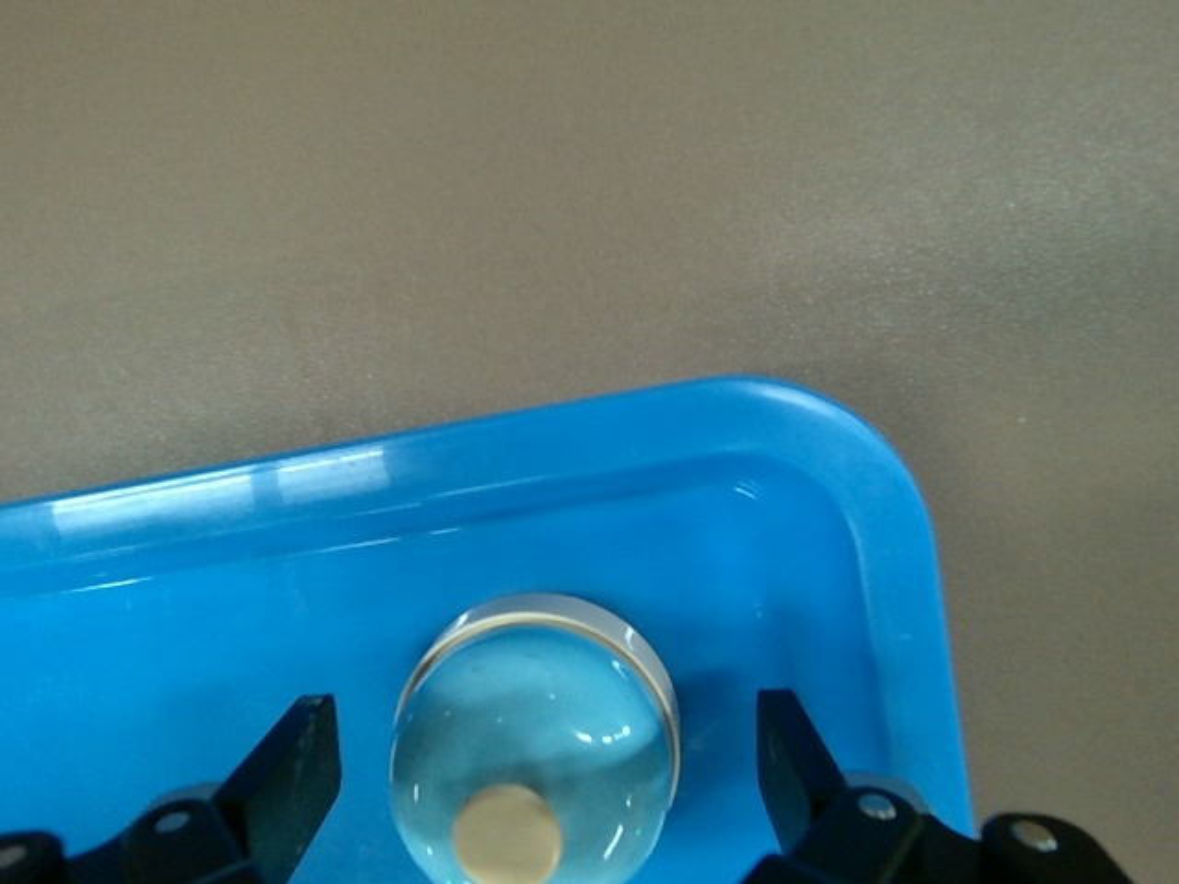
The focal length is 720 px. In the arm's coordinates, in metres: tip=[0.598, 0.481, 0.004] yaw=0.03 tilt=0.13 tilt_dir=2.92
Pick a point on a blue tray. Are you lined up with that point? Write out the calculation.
Blue tray: at (734, 514)
Spot straight below the gripper: (547, 704)
Gap right in the picture ≈ 0.041 m
Gap up in the picture ≈ 0.044 m
Picture right, in the arm's axes = (cos(yaw), sin(yaw)) = (cos(0.03), sin(0.03)) = (1.000, 0.030)
Picture up, in the arm's axes = (-sin(yaw), cos(yaw)) = (-0.030, 1.000)
Move = gap right · picture right + gap up · picture up = 0.041 · (1.000, 0.030) + 0.044 · (-0.030, 1.000) = (0.040, 0.045) m
New position = tip + move = (0.598, 0.481) + (0.040, 0.045) = (0.638, 0.526) m
Distance to move = √(0.040² + 0.045²) = 0.060 m
Lined up (within 0.02 m)? 0.060 ≥ 0.02, so no
